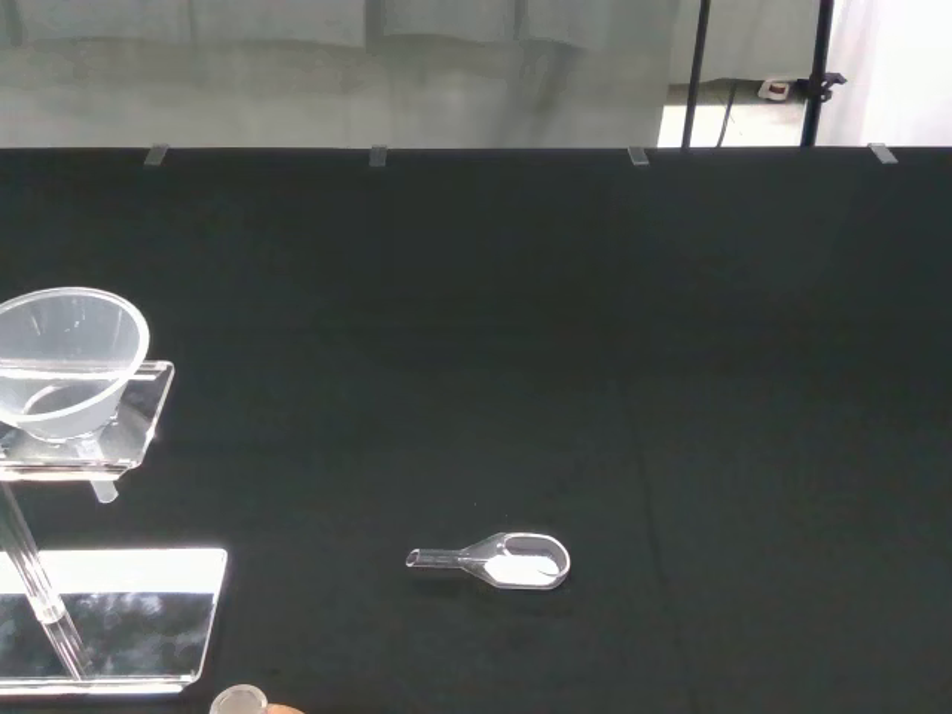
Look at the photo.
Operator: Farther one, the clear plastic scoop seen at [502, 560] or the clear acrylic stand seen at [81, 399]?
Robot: The clear plastic scoop
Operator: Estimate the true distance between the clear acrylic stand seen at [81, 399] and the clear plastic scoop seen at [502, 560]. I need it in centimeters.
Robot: About 28 centimetres
